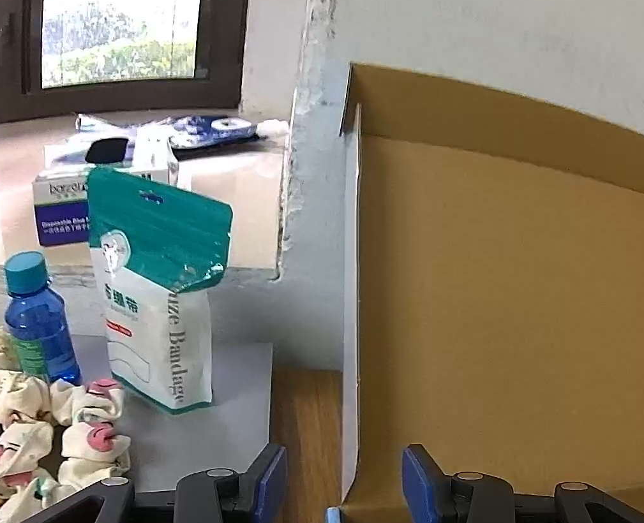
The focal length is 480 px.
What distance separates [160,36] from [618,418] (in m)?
1.25

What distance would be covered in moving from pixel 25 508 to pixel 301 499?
0.17 meters

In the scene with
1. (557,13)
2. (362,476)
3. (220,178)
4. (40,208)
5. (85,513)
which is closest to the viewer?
(85,513)

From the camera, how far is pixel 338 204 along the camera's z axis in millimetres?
354

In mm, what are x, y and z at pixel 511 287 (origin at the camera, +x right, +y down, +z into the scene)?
(119, 14, 285)

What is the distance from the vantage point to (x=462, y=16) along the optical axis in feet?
0.96

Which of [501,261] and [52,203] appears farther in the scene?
[52,203]

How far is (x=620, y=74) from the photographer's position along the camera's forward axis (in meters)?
0.31

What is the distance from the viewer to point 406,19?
0.29m

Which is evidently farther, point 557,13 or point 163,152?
point 163,152

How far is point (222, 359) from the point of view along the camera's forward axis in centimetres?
34.7

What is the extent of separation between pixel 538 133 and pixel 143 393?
337mm

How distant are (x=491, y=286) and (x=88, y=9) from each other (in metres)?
1.26

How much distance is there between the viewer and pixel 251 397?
12.38 inches

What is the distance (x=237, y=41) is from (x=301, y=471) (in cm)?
107.1

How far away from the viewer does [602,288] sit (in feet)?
0.97

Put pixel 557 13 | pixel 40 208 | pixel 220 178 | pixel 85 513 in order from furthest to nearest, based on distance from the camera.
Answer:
pixel 220 178 → pixel 40 208 → pixel 557 13 → pixel 85 513

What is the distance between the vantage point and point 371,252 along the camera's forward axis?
284mm

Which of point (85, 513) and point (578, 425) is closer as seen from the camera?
point (85, 513)

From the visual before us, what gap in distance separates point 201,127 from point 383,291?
68.2cm

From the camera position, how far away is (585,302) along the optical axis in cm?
28.8

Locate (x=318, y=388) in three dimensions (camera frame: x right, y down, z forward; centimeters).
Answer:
(-0.3, 10.3, 37.9)

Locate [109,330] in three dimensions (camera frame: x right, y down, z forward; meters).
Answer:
(-0.143, 0.042, 0.296)
